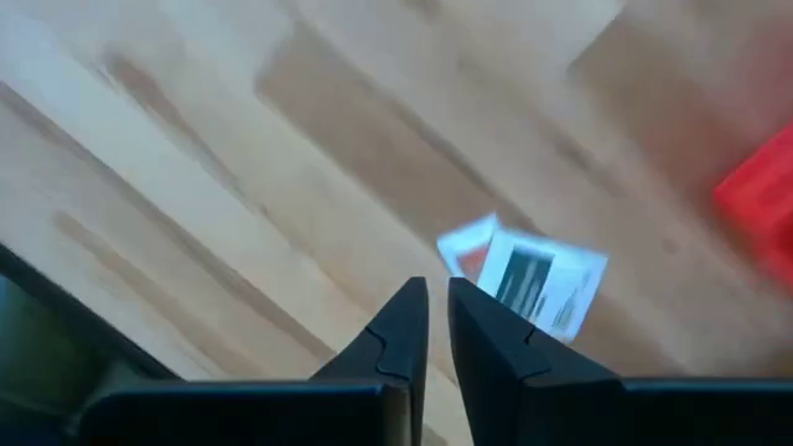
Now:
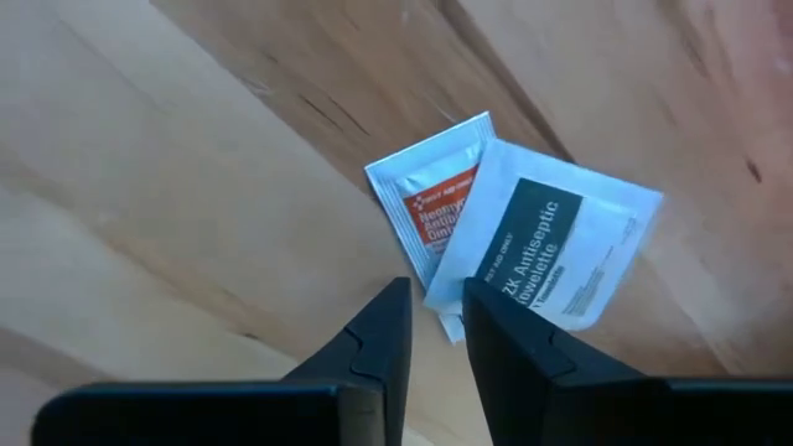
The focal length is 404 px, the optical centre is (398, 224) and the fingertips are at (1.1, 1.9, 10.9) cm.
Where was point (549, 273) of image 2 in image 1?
[537, 300]
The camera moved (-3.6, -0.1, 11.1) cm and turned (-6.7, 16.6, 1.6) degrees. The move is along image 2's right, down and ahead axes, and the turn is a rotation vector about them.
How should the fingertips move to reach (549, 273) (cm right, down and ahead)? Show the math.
Same point in image 1: (537, 300)
Lens distortion: small
Without the rotation = (537, 300) rotated by (6.7, -16.6, -1.6) degrees = (415, 247)
Shift in x = 415 - 549 = -134 px
Pixels from centre = 415 - 398 = 17 px
Depth = (focal length * move right - pixels from centre * move ahead) / shift = (404 * (-3.6) - 17 * 11.1) / (-134) = (-1454.4 - 188.7) / (-134) = -1643.1 / (-134) = 12.3 cm
Right of the camera = (x - centre x) * depth / focal length = (549 - 398) * 12.3 / 404 = 4.6 cm
Down from the camera = (y - centre y) * depth / focal length = (273 - 224) * 12.3 / 404 = 1.5 cm
Offset = (right, down, depth) - fingertips = (4.6, 1.5, 12.3) - (1.1, 1.9, 10.9) = (3.5, -0.4, 1.4) cm
Would closing now pinch that exact spot? maybe
